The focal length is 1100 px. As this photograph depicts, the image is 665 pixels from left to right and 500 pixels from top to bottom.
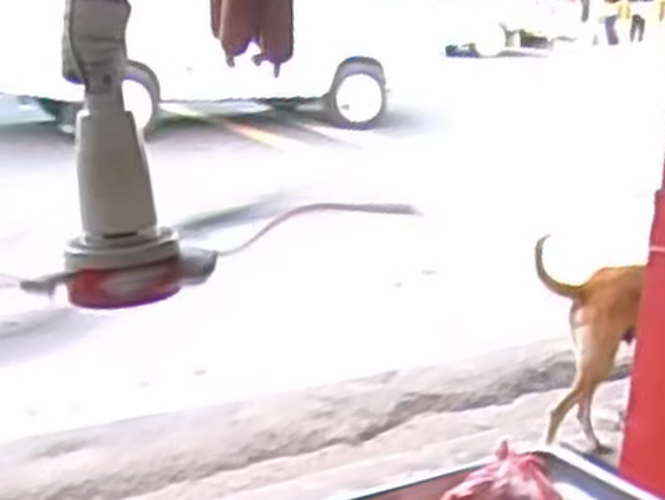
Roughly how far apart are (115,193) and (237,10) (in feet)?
0.510

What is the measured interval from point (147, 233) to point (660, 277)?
1529 mm

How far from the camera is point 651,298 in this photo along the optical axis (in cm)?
214.5

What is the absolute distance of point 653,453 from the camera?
2155 mm

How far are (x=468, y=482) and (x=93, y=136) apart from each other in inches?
26.66

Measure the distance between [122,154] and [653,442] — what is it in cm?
165.3

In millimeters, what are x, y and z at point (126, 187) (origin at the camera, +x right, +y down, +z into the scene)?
(-143, -44, 771)

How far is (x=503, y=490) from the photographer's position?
1.220 metres

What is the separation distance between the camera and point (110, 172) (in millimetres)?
764

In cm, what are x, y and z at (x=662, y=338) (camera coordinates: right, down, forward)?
(64.5, 17.3, 211.8)

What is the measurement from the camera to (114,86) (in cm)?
74.8

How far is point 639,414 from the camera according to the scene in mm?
2181

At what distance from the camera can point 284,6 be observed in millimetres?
778

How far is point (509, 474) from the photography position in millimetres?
1244

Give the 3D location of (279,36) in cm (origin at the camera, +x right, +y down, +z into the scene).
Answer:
(-3.8, -15.4, 79.1)

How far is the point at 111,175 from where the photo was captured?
766 mm
